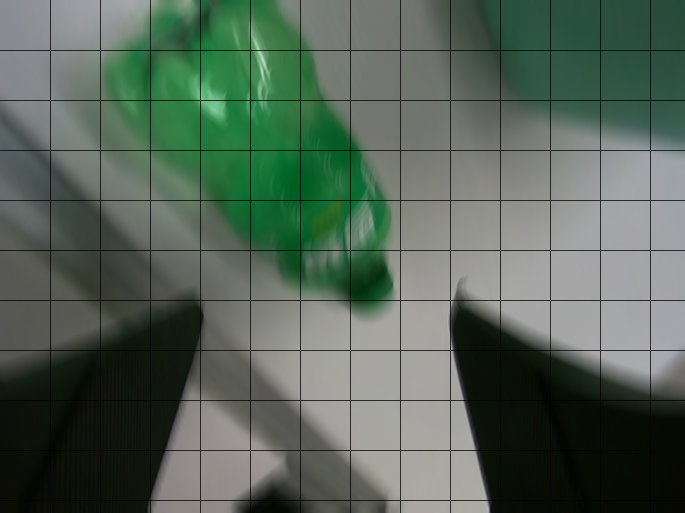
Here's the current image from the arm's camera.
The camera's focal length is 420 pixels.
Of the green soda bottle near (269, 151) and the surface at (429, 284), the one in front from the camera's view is the green soda bottle near (269, 151).
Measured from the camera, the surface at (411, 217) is 23.9 cm away.
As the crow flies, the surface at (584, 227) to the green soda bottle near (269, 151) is 27.7 cm.
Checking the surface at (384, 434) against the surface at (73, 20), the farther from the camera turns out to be the surface at (384, 434).
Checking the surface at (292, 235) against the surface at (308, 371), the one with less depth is the surface at (292, 235).
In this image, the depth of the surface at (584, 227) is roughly 31.6 cm.
